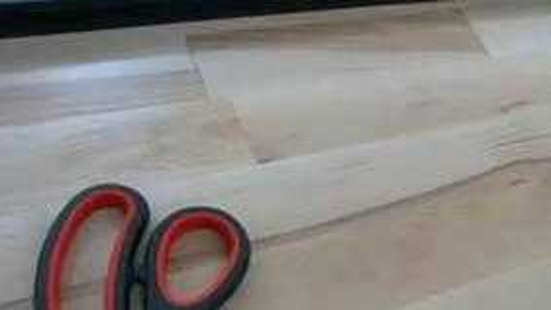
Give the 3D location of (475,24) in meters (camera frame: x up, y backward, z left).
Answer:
(0.083, -0.397, -0.126)

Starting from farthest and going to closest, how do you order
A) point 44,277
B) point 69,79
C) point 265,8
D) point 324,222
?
point 265,8
point 69,79
point 324,222
point 44,277

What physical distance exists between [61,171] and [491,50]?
250 millimetres

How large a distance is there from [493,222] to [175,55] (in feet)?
0.59

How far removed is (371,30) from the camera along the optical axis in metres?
0.38

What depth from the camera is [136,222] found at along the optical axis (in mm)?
267

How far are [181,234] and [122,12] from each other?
0.13 metres

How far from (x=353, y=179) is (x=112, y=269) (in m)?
0.12

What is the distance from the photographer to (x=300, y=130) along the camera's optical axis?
322 millimetres

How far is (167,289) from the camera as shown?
0.25 m

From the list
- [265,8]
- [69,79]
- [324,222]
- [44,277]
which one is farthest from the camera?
[265,8]

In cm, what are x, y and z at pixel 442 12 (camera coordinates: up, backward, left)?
(8.9, -39.9, -10.5)

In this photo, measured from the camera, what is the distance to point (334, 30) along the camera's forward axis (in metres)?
0.37

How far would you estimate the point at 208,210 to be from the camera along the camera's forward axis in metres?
0.27

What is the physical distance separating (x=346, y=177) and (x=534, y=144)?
11.5 cm

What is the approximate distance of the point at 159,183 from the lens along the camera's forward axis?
29.1 cm

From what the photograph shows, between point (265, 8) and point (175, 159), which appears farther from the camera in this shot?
point (265, 8)

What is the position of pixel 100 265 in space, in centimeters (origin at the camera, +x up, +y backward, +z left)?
(-4.4, -26.1, 6.6)

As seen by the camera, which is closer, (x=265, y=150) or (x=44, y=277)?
(x=44, y=277)

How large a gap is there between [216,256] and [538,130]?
0.20 m

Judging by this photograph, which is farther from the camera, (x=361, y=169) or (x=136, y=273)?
(x=361, y=169)

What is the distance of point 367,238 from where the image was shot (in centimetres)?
28.6

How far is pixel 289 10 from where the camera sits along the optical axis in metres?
0.38
